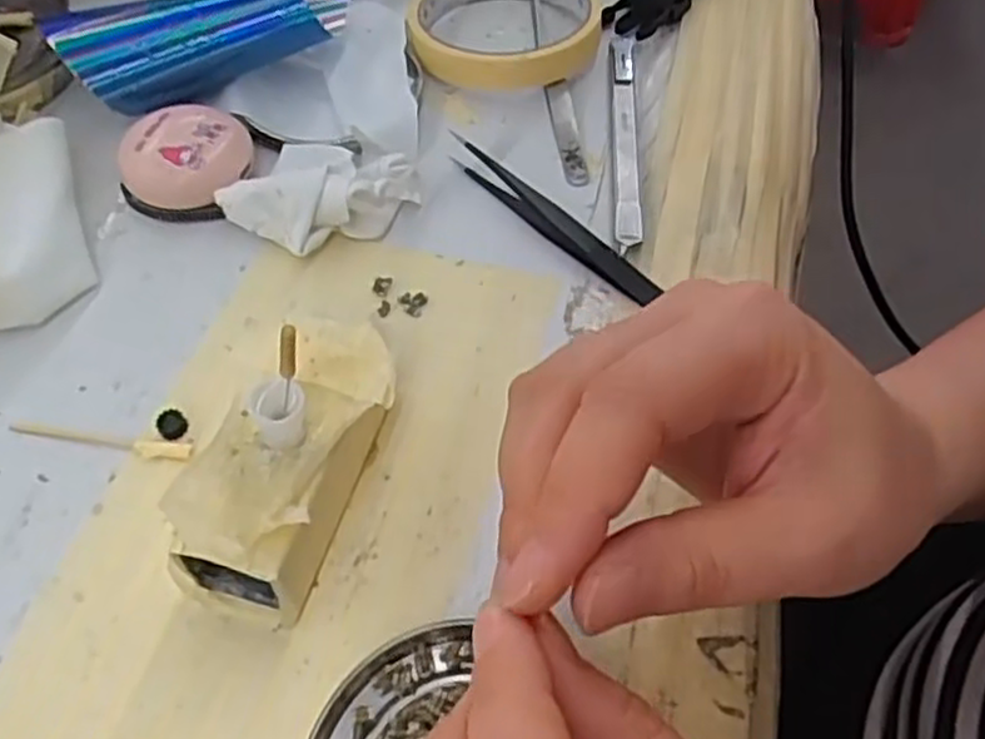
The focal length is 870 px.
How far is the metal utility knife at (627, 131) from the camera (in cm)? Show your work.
Edge pixels: (621, 35), (629, 249)
Actual size across the line of sight ≈ 9.1 cm
Size in pixels = √((629 − 621)² + (249 − 35)²) = 214 px
Depth = focal length × actual size ÷ size in pixels = 870 × 9.1 ÷ 214 = 37.0 cm
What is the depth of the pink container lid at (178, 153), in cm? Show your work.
Edge pixels: (117, 159), (253, 159)
Actual size across the line of sight ≈ 5.3 cm
Size in pixels = 253 − 117 = 136 px
Depth = focal length × actual size ÷ size in pixels = 870 × 5.3 ÷ 136 = 33.9 cm
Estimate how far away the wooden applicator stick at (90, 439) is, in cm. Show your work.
Edge pixels: (10, 430), (193, 448)
Actual size across the line of sight ≈ 5.7 cm
Size in pixels = √((193 − 10)² + (448 − 430)²) = 184 px
Depth = focal length × actual size ÷ size in pixels = 870 × 5.7 ÷ 184 = 27.0 cm
